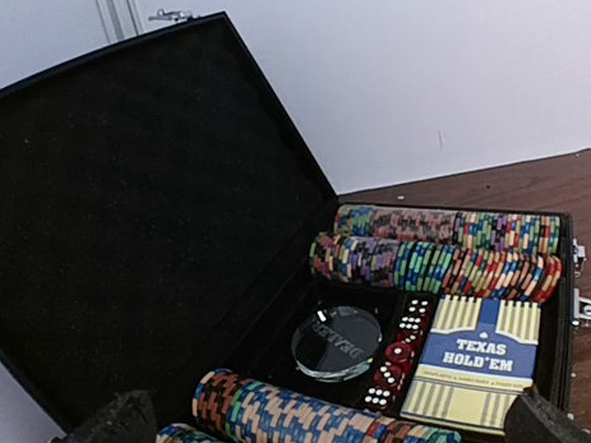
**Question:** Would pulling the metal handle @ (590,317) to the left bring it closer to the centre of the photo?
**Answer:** yes

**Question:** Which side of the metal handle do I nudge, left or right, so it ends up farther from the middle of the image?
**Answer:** left

